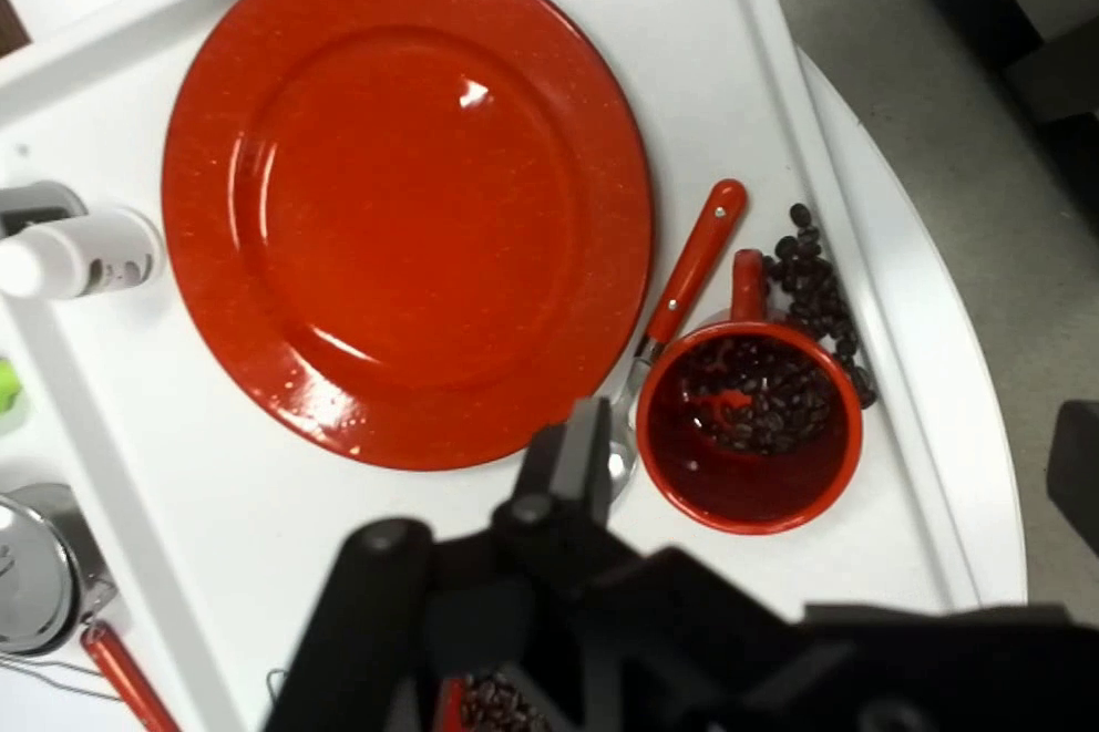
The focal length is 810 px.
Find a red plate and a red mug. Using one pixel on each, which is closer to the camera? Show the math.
Red plate: pixel (404, 176), depth ~ 41.4 cm
Red mug: pixel (745, 492), depth ~ 35.3 cm
Compare the depths: 35.3 < 41.4
Closer to the camera: red mug
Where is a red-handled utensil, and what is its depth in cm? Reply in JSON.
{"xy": [720, 215], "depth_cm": 38.7}
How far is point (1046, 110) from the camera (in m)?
0.952
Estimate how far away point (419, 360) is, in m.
0.427
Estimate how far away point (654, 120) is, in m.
0.397
